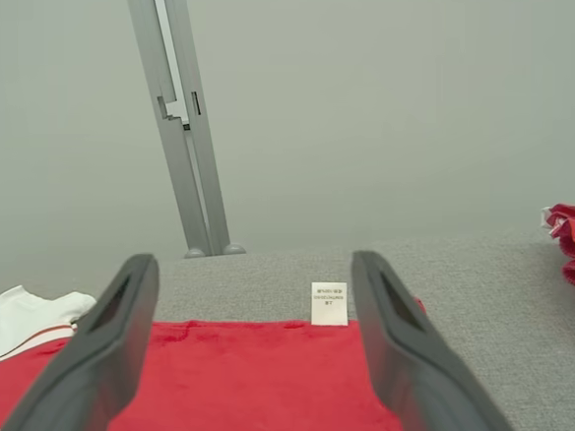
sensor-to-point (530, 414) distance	27.6cm
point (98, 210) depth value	81.4cm
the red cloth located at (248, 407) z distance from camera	29.0cm
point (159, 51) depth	71.6cm
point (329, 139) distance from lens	76.0cm
